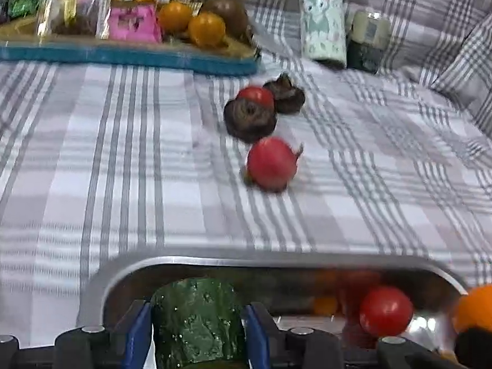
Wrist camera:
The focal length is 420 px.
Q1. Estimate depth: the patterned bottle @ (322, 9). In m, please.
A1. 0.523m

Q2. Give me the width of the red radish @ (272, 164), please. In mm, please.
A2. 37mm

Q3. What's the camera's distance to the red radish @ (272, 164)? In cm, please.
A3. 29.1cm

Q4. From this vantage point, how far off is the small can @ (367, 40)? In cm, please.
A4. 54.6cm

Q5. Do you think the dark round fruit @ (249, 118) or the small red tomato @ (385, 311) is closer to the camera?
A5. The small red tomato

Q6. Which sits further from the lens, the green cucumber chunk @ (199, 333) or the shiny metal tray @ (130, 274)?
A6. The shiny metal tray

